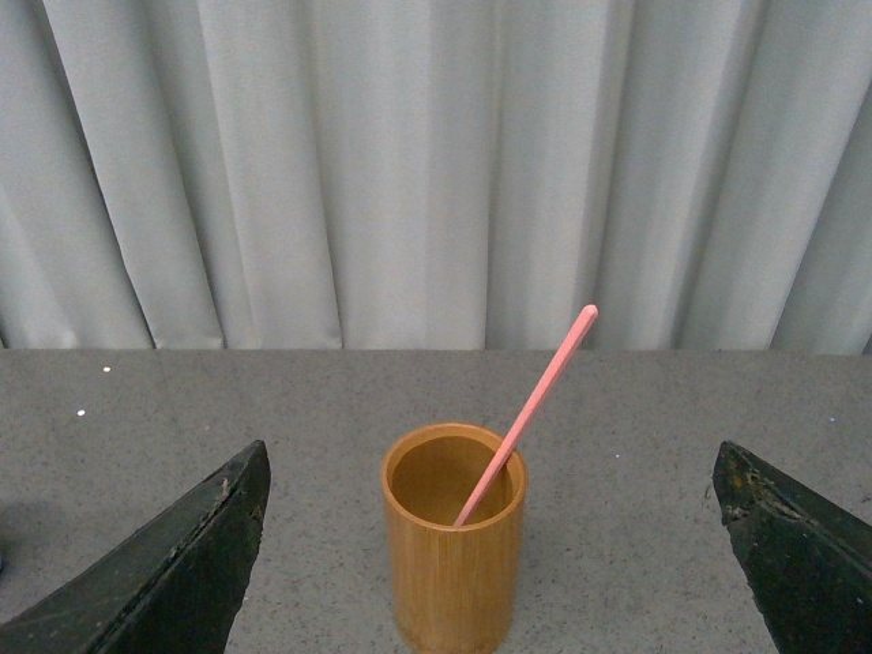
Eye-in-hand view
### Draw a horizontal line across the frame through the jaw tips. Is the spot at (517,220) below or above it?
above

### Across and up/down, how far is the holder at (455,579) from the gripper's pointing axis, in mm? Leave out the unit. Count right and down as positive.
[2, 187]

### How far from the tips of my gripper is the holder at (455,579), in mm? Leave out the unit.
216

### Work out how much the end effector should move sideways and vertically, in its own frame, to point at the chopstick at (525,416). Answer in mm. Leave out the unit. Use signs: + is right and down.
[41, 122]

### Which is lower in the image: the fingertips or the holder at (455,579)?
the holder at (455,579)

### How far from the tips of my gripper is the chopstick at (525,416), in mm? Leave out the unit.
209

